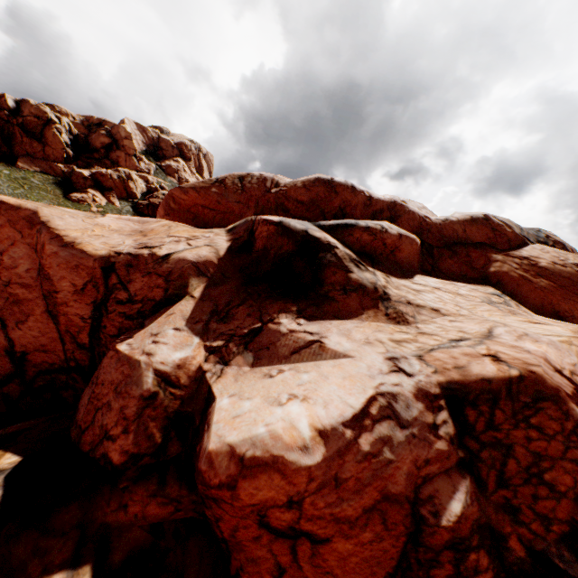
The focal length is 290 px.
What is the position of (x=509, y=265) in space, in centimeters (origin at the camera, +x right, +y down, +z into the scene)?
(1473, -154, 1928)

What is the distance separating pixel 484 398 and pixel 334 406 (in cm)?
441

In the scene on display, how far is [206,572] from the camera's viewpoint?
834 centimetres

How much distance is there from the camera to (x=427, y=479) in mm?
7395

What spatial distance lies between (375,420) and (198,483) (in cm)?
479

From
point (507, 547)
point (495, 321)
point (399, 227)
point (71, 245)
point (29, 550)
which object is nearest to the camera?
point (507, 547)

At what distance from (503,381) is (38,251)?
20775 mm

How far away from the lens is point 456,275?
63.3ft

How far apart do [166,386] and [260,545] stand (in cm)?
543

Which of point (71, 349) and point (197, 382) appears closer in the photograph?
point (197, 382)

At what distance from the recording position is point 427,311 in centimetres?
1336

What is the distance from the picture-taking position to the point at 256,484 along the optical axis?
6629mm

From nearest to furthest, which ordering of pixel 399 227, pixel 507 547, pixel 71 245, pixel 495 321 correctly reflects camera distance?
pixel 507 547
pixel 495 321
pixel 71 245
pixel 399 227

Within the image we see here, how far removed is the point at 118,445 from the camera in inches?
353

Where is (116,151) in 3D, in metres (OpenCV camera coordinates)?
(-38.00, -30.26, 63.50)

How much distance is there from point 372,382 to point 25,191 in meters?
59.6

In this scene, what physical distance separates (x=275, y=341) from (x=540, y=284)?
1800 cm

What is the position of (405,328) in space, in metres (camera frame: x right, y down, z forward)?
(5.02, 1.69, 12.40)

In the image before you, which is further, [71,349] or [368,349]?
[71,349]

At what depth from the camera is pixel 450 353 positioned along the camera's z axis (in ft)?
32.9

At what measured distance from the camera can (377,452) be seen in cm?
707

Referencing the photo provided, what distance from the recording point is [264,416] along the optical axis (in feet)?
26.1

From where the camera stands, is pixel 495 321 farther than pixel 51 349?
No
